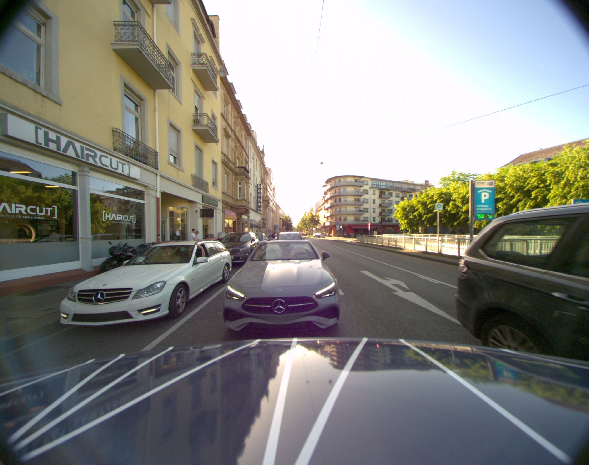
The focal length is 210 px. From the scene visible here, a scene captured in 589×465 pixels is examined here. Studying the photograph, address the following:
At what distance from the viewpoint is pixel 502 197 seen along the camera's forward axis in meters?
19.2

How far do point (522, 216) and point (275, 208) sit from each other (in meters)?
65.7

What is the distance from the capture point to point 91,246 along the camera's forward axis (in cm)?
710

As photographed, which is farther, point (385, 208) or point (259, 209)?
point (385, 208)

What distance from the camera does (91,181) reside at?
7.11m

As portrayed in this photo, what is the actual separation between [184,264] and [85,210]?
4.55 m

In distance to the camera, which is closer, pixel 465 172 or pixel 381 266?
pixel 381 266

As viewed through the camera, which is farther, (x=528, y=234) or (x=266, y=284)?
(x=266, y=284)

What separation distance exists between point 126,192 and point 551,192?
2700cm

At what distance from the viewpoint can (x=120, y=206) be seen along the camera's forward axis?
1112 cm

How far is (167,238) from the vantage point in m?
13.4

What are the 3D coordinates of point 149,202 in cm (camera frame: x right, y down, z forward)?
(-680, -150, 960)

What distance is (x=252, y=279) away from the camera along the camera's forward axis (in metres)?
3.52

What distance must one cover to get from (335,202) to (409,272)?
5469cm

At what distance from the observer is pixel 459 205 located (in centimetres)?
2460

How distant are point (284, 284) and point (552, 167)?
81.9ft

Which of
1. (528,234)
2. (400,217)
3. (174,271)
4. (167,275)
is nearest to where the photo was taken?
(528,234)

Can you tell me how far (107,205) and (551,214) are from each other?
28563mm

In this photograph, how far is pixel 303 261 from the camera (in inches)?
215

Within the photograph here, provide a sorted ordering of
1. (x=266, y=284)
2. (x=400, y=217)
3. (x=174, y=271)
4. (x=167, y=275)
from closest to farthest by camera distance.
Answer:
1. (x=266, y=284)
2. (x=167, y=275)
3. (x=174, y=271)
4. (x=400, y=217)

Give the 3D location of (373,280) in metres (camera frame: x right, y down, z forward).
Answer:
(2.65, 1.55, 7.05)

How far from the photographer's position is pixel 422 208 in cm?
2925

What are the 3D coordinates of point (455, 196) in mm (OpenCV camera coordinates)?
(18773, -4460, 24294)
